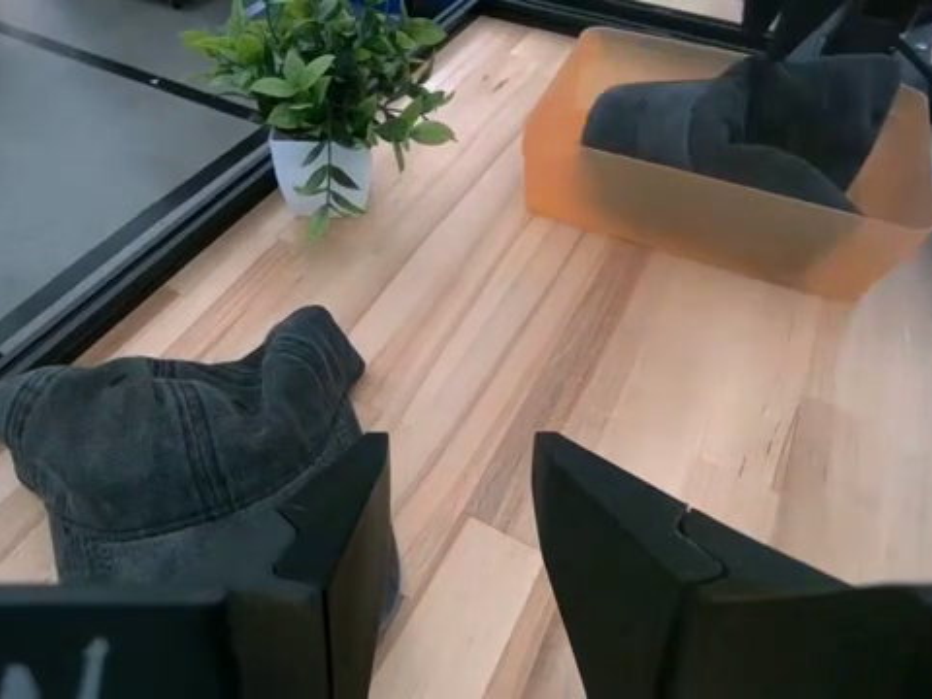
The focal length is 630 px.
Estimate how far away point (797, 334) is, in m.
0.39
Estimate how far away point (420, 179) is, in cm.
49.6
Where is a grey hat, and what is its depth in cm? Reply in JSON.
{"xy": [179, 457], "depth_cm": 27.0}
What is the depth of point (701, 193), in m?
0.39
